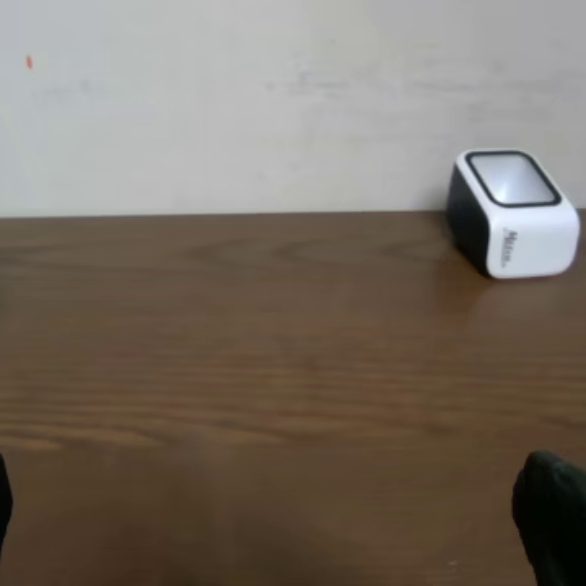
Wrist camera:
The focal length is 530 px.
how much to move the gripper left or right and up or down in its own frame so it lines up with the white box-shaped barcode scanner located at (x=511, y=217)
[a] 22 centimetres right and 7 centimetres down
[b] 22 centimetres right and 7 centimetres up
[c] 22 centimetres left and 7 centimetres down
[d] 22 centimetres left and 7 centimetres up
[a] 22 centimetres right and 7 centimetres down
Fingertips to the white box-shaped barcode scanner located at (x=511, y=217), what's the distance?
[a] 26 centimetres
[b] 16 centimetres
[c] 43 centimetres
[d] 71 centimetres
[c] 43 centimetres
